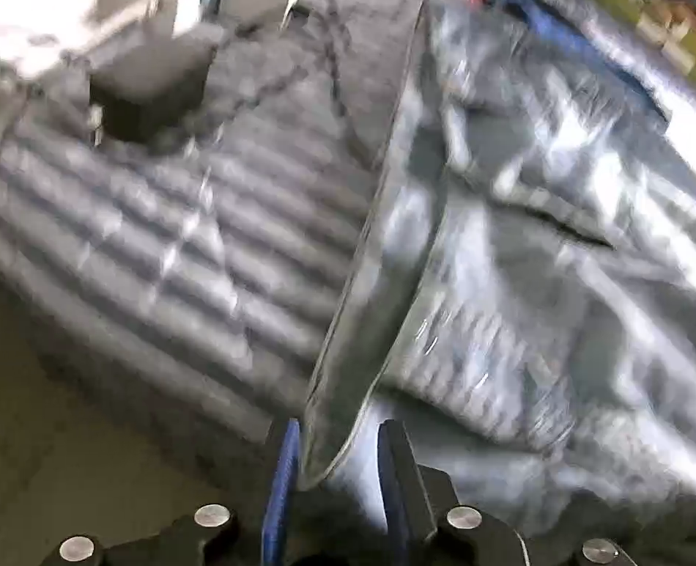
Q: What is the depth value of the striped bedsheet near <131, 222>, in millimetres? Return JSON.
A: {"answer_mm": 206}
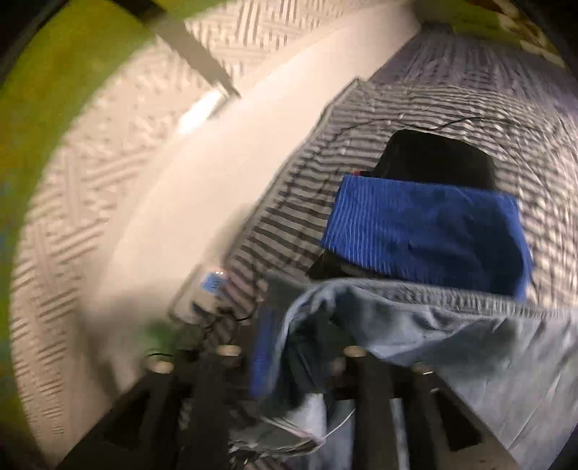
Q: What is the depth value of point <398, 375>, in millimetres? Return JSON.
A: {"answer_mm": 64}
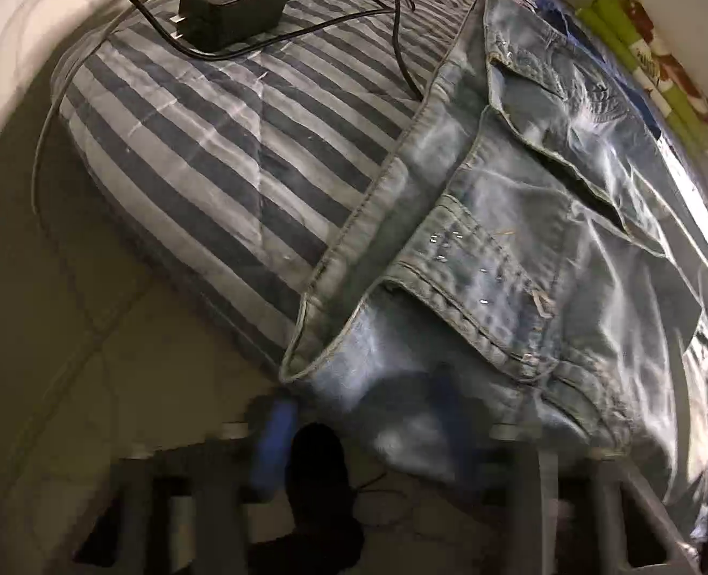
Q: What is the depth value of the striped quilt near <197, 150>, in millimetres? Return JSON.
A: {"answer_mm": 136}
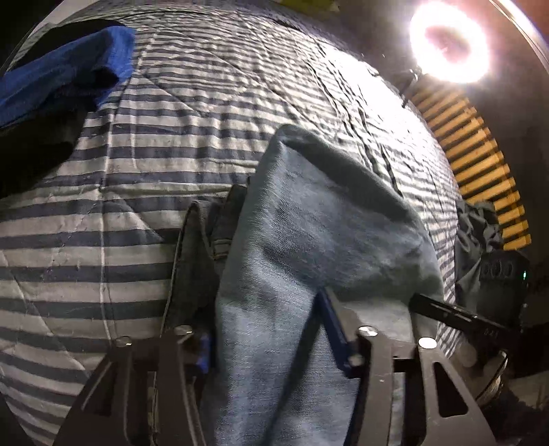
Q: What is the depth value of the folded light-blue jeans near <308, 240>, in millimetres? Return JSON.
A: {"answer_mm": 115}
